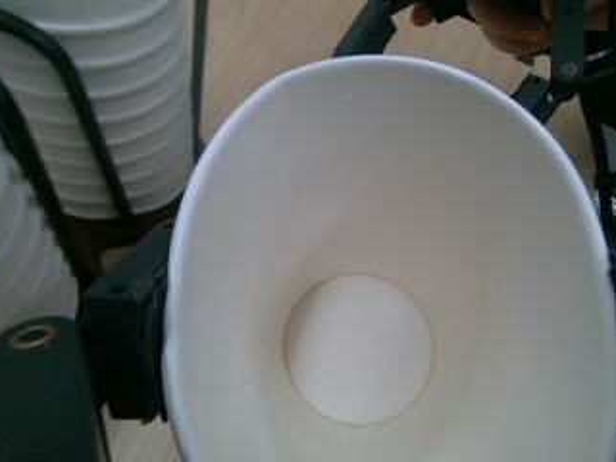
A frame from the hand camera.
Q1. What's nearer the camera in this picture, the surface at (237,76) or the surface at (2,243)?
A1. The surface at (2,243), by the look of it.

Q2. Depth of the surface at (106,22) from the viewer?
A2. It's roughly 14.6 cm from the lens.

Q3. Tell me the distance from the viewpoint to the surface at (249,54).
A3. Depth: 35.0 cm.

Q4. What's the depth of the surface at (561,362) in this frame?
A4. Approximately 7.7 cm.

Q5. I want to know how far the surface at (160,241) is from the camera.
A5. 8.4 cm or so.

